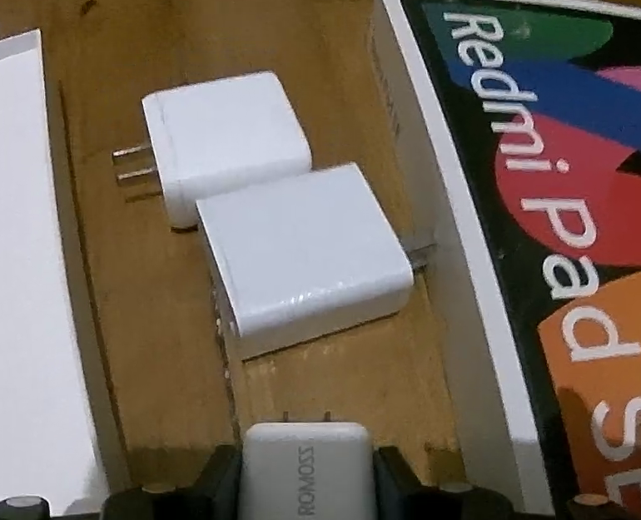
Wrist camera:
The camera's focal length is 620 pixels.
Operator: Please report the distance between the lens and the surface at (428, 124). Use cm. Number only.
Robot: 20.7
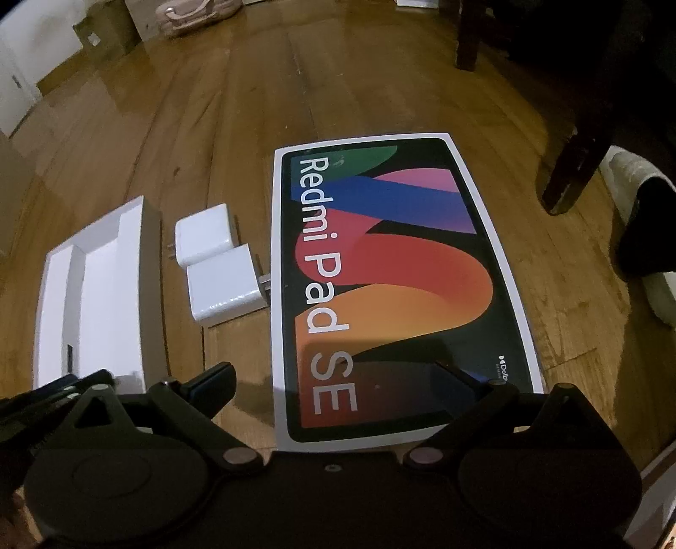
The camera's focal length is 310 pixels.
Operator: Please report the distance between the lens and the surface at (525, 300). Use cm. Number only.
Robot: 22.8
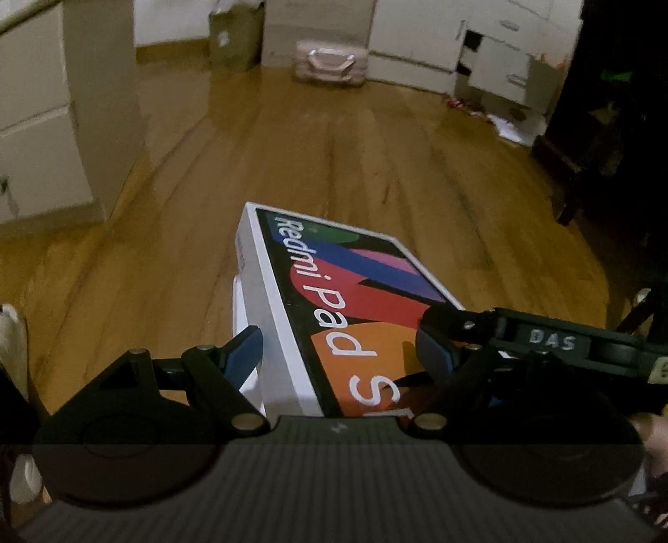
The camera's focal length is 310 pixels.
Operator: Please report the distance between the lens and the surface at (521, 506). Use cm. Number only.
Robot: 3.4
